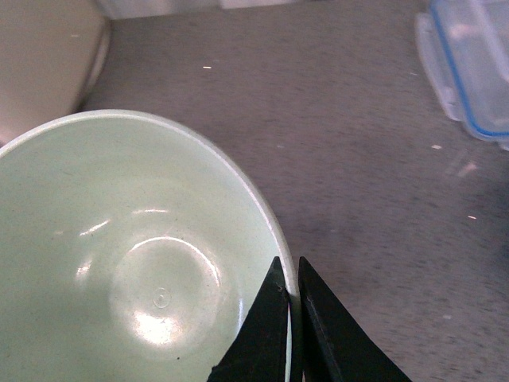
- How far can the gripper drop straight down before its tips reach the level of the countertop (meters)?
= 0.159
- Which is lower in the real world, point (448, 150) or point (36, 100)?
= point (448, 150)
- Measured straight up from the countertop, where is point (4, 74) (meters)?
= 0.096
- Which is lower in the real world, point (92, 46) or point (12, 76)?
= point (92, 46)
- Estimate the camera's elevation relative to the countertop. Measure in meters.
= 0.259
